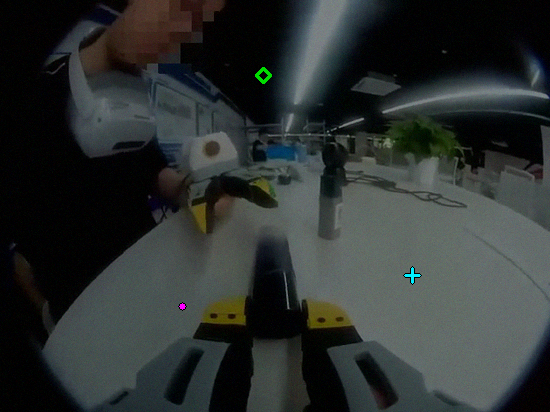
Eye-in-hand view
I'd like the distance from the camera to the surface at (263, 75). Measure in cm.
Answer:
331 centimetres.
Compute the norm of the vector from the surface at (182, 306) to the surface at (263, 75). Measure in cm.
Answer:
455 centimetres.
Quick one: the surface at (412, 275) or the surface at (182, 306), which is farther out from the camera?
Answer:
The surface at (412, 275).
